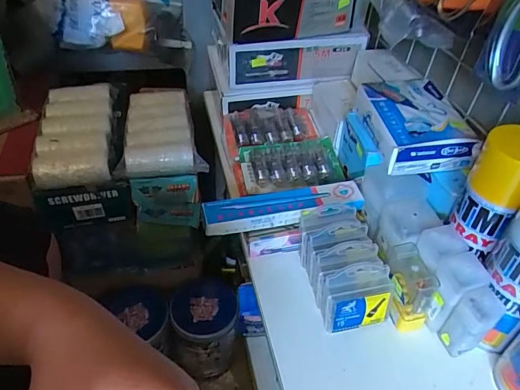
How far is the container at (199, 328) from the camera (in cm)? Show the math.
Opposite edges: (203, 278), (203, 379)
True size ≈ 17.7 cm
Size in the image = 379 − 278 = 101 px
Focal length ≈ 420 px
Depth = focal length × true size / size in the image = 420 × 17.7 / 101 = 73.6 cm
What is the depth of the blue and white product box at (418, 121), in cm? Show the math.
Opposite edges: (359, 87), (473, 161)
True size ≈ 17.3 cm
Size in the image = √((473 − 359)² + (161 − 87)²) = 136 px
Depth = focal length × true size / size in the image = 420 × 17.3 / 136 = 53.4 cm
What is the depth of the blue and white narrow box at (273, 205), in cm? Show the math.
Opposite edges: (203, 221), (362, 196)
True size ≈ 20.4 cm
Size in the image = √((362 − 203)² + (221 − 196)²) = 161 px
Depth = focal length × true size / size in the image = 420 × 20.4 / 161 = 53.2 cm
